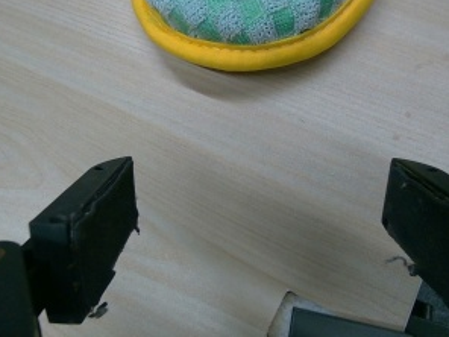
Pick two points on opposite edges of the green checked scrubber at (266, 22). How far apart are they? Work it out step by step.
Actual size ≈ 9.5 cm
Opposite edges: (140, 22), (355, 22)
Apparent size = 355 - 140 = 215 px
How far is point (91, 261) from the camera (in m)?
0.07
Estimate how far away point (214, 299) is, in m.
0.14
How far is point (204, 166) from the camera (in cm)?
14.8
